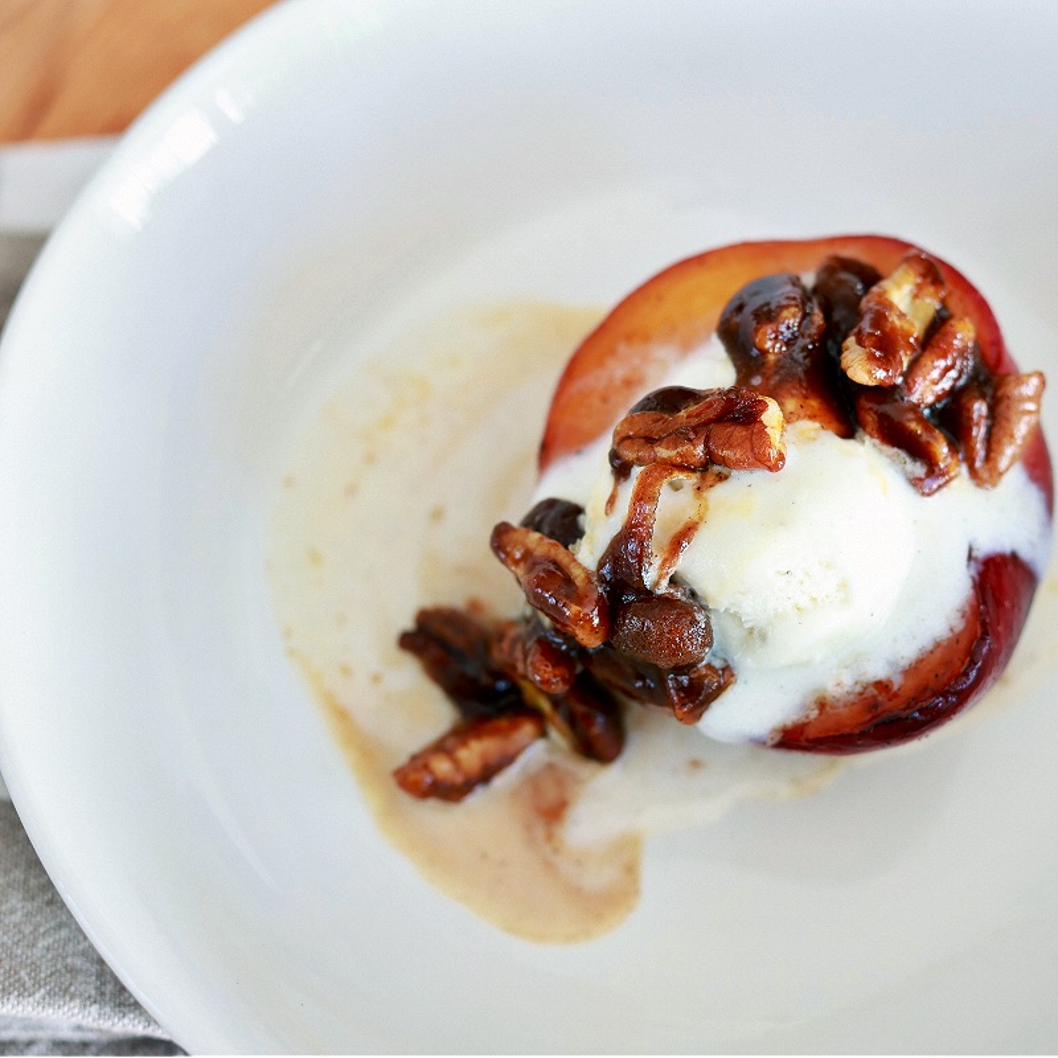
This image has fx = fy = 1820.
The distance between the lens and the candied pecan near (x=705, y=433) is 236 mm.
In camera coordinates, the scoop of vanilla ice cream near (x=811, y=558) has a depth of 236 mm.
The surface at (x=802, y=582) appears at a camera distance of 237 mm.
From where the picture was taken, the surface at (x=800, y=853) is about 270 mm away.
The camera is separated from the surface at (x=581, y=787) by 274 mm.
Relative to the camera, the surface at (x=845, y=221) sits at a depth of 296 mm.
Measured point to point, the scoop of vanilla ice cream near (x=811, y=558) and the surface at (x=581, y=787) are 60 mm apart.
